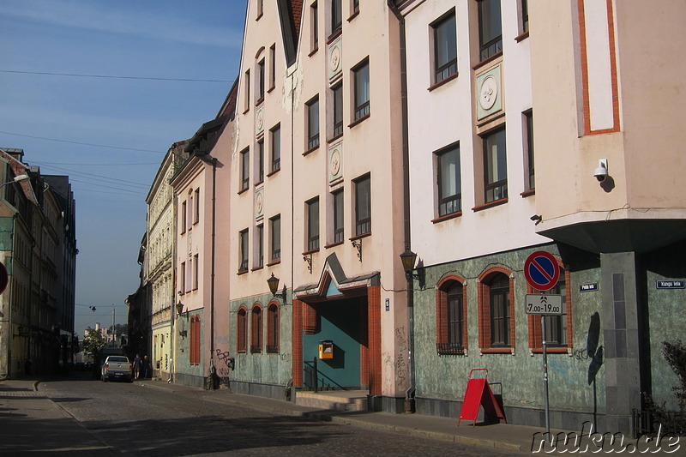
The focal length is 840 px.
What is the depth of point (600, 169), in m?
13.633
